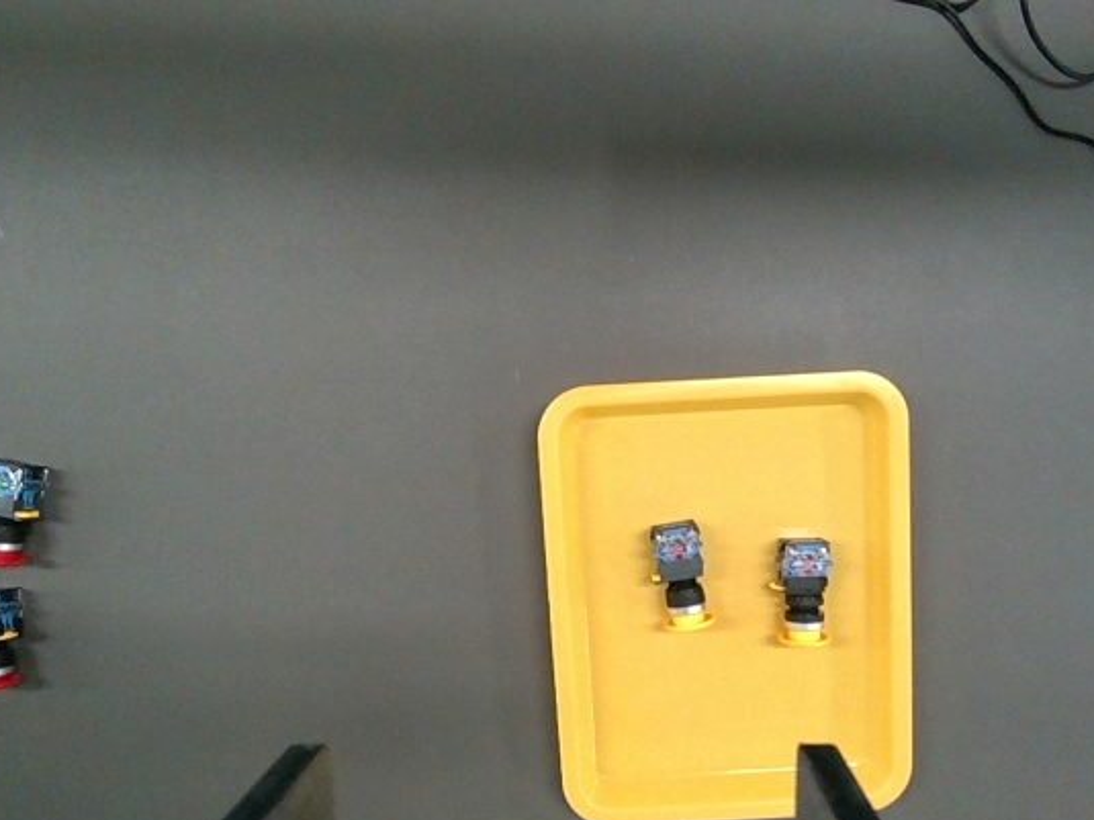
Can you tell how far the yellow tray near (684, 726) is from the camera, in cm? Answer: Around 62.1 centimeters
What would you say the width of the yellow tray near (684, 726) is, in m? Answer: Around 0.264 meters
